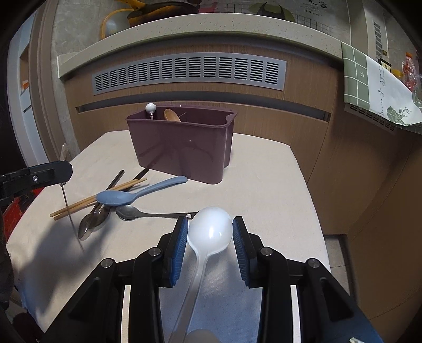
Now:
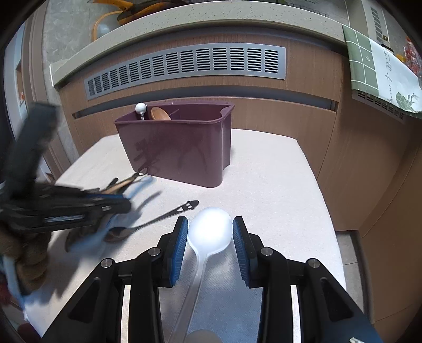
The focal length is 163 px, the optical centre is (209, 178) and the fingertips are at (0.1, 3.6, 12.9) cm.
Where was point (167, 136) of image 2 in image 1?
[176, 136]
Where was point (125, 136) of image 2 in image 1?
[135, 133]
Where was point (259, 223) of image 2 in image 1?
[256, 223]
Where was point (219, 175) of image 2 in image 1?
[220, 175]
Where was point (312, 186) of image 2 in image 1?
[303, 190]
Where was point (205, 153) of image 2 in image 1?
[209, 154]
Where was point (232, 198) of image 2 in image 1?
[231, 197]
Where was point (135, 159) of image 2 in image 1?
[140, 154]
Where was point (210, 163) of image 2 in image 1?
[213, 163]
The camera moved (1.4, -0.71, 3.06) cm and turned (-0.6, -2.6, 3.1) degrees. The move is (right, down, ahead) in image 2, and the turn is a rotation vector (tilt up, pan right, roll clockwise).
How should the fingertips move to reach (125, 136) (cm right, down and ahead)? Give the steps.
Match in image 1: (135, 133)
Lens distortion: too large to triangulate
Depth by eye ≈ 23.3 cm
Right of the camera ≈ -13.7 cm
Down from the camera ≈ -6.9 cm
Offset = (right, down, depth) − fingertips = (-13.7, -6.9, 23.3) − (0.1, 3.6, 12.9) = (-13.8, -10.5, 10.4) cm
Between the fingers? no
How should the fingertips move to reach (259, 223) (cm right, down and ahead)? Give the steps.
Match in image 1: (256, 223)
Lens distortion: small
Corrected for the turn = (256, 223) rotated by (0.6, 2.6, -3.1) degrees = (266, 219)
Disparity in x = 266 − 259 = 7 px, too small to triangulate
Depth by eye ≈ 18.5 cm
Right of the camera ≈ 6.0 cm
Down from the camera ≈ 5.4 cm
Offset = (right, down, depth) − fingertips = (6.0, 5.4, 18.5) − (0.1, 3.6, 12.9) = (5.9, 1.8, 5.6) cm
Between the fingers? no
